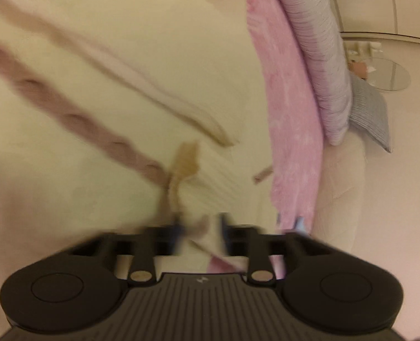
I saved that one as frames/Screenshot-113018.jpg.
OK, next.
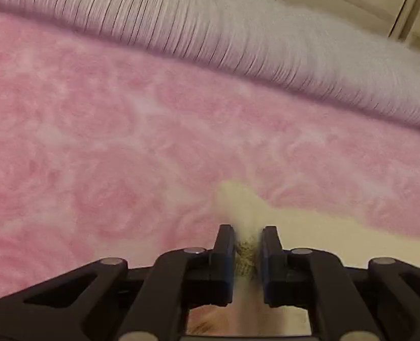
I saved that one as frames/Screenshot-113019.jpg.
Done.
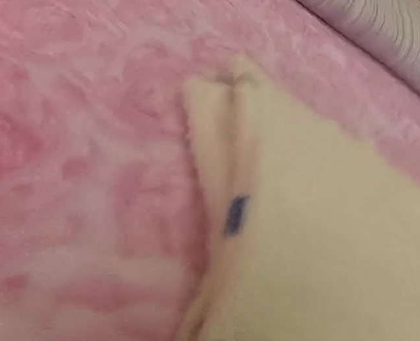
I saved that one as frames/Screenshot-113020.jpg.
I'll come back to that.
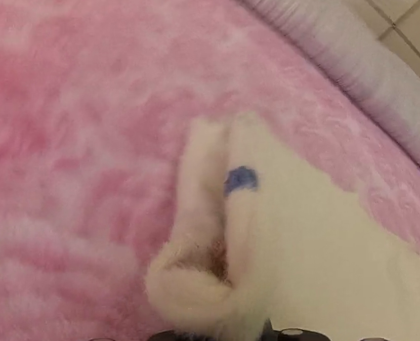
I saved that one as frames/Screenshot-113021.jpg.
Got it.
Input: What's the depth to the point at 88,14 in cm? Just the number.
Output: 34.8
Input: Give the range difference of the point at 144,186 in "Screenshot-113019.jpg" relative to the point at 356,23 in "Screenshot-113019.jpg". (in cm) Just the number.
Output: -176.4
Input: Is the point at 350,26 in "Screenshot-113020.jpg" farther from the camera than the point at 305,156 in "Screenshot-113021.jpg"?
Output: yes
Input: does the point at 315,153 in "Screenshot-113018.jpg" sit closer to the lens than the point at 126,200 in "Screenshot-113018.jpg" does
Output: no
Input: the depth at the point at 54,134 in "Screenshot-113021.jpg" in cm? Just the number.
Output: 21.2
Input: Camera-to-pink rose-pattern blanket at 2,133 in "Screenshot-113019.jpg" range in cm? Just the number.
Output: 33.6
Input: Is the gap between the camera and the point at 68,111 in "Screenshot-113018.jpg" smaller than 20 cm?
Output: yes
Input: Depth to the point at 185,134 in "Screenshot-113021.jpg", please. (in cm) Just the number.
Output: 30.6
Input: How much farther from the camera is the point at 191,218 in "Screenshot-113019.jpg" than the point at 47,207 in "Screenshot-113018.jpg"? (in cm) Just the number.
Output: 25.7
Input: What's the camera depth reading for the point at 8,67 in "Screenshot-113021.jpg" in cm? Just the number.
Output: 22.3
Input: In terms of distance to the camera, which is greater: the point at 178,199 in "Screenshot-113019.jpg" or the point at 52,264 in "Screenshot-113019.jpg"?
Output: point at 178,199 in "Screenshot-113019.jpg"
